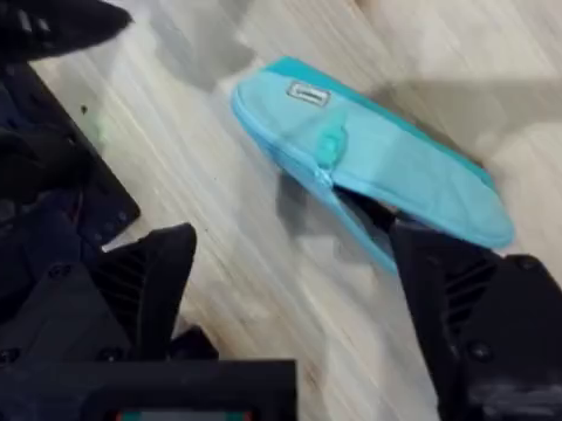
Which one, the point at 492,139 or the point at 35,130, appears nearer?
the point at 492,139

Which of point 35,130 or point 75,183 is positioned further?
point 75,183

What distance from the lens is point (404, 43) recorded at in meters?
0.346

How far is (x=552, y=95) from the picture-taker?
12.91 inches

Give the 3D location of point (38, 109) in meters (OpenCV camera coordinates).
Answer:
(-0.248, -0.104, 0.441)

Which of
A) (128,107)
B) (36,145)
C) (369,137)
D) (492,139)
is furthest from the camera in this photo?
(128,107)

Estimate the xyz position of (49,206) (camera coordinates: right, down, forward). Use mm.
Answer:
(-249, -5, 467)

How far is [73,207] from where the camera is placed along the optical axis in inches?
18.13

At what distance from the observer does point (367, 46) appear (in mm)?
354

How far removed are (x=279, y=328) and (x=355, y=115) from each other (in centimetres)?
23.6

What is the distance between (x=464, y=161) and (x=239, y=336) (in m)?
0.285

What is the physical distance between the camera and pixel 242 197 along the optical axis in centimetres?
41.9

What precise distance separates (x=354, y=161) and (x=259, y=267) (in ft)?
0.596

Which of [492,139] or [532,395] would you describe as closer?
[532,395]

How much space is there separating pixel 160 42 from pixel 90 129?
0.392ft

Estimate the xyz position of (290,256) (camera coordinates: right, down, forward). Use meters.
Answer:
(0.010, 0.045, 0.421)

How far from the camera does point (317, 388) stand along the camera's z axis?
45.1cm

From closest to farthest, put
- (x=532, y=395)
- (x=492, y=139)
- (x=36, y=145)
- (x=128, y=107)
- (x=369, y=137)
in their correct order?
(x=532, y=395)
(x=369, y=137)
(x=492, y=139)
(x=36, y=145)
(x=128, y=107)

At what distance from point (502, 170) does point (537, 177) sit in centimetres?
2.7

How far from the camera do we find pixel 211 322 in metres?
0.465

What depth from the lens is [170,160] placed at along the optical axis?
429 millimetres

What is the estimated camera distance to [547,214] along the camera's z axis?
351mm

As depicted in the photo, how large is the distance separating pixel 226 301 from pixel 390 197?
0.778ft
